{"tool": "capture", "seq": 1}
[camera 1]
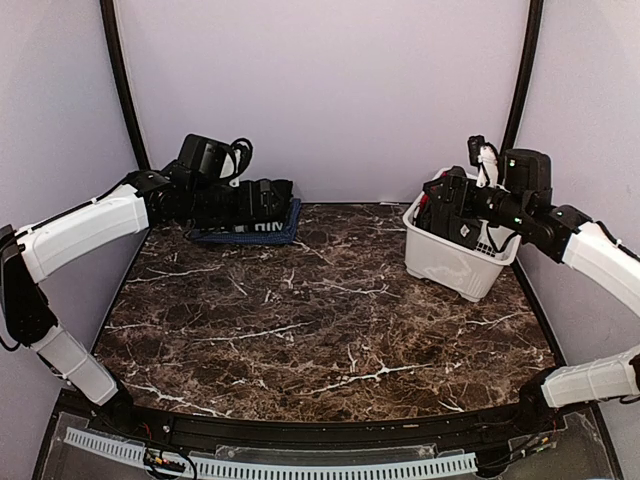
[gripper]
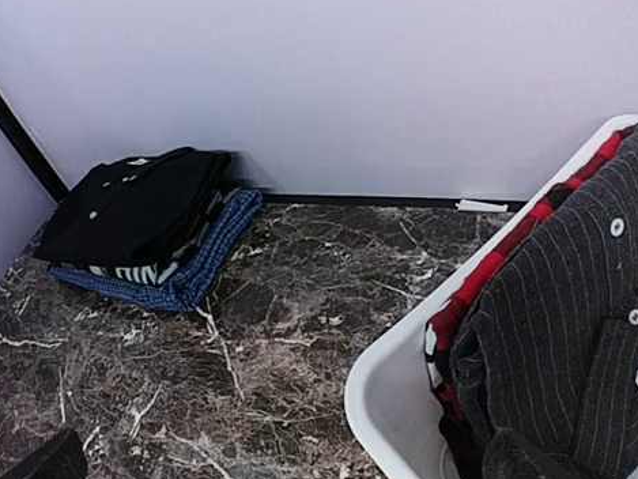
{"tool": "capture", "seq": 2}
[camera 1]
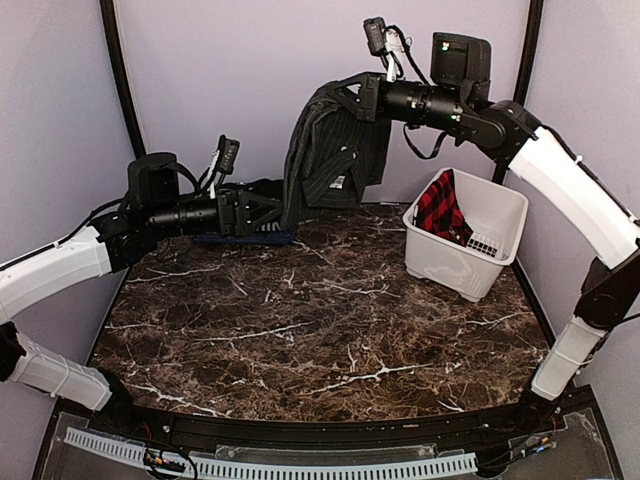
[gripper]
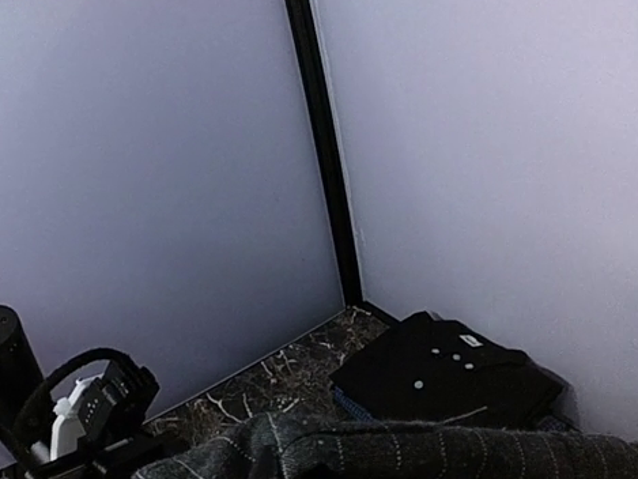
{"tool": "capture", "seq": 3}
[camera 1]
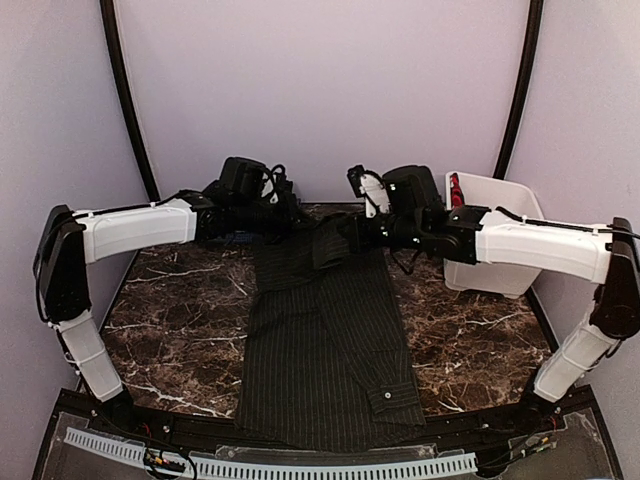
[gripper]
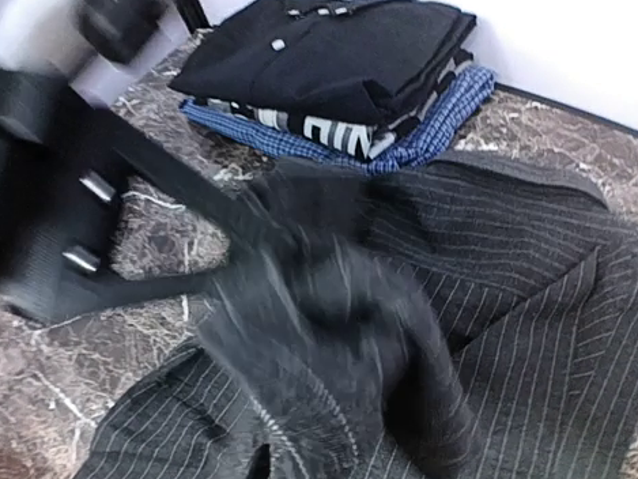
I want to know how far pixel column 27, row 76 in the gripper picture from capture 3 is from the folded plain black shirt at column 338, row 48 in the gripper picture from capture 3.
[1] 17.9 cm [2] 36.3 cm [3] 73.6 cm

2

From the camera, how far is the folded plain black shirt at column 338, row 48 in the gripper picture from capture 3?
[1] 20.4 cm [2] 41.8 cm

2

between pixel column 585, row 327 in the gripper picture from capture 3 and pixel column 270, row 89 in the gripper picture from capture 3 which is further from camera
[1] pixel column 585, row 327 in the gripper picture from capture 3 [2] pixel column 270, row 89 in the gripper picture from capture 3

2

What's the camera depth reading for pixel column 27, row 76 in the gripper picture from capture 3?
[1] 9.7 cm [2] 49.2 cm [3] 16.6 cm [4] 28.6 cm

1

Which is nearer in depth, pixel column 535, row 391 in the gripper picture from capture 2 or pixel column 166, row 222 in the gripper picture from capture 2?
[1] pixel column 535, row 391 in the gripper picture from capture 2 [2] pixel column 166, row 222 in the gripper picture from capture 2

1

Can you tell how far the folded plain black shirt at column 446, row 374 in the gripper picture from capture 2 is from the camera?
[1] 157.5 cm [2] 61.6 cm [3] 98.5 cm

2

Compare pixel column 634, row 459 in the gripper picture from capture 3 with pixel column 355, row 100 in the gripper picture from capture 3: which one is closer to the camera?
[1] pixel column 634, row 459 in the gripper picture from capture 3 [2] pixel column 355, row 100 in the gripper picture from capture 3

1

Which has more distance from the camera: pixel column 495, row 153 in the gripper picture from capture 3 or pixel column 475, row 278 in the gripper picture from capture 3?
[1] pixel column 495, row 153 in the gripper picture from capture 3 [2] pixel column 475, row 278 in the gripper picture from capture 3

1

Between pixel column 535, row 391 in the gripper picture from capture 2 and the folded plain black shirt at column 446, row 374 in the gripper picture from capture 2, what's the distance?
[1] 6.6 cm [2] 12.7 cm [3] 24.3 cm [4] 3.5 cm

2

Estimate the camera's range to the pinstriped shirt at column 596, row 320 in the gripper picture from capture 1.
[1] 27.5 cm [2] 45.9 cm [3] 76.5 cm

1

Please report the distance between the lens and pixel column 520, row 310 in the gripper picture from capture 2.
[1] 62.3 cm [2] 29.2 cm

1

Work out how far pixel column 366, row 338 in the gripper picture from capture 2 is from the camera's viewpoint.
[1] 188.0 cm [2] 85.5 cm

2

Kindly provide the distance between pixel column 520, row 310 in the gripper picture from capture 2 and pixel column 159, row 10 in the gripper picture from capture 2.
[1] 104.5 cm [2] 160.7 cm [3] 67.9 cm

3

